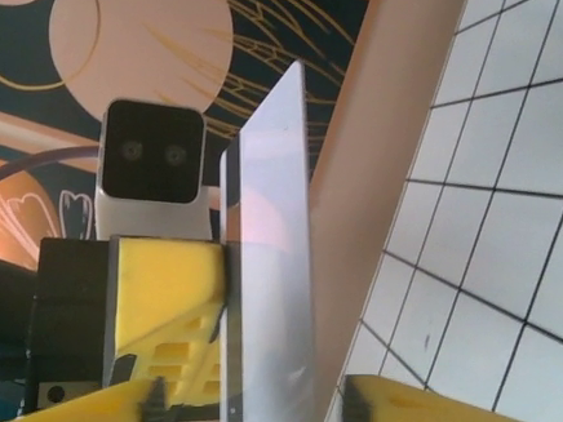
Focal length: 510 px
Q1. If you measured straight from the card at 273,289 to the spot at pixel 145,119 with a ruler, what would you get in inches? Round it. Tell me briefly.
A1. roughly 5 inches

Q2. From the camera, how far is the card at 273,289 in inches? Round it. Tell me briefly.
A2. About 4 inches from the camera.

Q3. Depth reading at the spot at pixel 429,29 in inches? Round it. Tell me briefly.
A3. Maybe 29 inches.

